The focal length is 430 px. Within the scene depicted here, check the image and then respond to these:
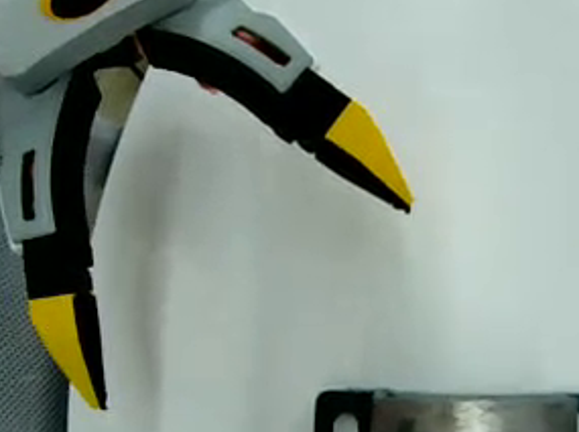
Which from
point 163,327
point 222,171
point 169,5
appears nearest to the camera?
point 169,5

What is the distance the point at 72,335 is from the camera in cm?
14.2

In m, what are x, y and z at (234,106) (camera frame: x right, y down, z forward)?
(-0.037, -0.072, 0.277)

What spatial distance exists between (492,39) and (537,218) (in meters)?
0.134

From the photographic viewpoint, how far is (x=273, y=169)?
0.248 meters

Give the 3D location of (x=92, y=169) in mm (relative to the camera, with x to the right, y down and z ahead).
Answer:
(-146, -39, 296)

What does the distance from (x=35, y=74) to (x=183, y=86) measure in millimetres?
177

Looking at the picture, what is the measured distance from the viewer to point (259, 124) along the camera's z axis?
0.265m

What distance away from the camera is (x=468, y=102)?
235 mm

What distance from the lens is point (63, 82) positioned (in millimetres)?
143

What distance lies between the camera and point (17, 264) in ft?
0.846

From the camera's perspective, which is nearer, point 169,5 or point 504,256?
point 169,5

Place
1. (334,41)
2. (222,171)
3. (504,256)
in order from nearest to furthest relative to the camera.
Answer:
1. (504,256)
2. (222,171)
3. (334,41)

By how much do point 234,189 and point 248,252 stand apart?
41 mm

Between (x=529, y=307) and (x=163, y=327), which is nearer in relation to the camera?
(x=529, y=307)

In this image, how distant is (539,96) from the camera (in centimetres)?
22.5

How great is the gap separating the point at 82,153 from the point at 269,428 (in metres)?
0.150

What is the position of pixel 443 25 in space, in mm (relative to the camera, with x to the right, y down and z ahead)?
(98, -136, 266)

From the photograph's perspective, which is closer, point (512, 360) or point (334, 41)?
point (512, 360)

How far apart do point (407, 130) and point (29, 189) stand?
19.2cm

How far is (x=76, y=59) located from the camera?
13.4cm

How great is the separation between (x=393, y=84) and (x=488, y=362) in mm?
171

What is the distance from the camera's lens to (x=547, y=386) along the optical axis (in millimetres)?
162
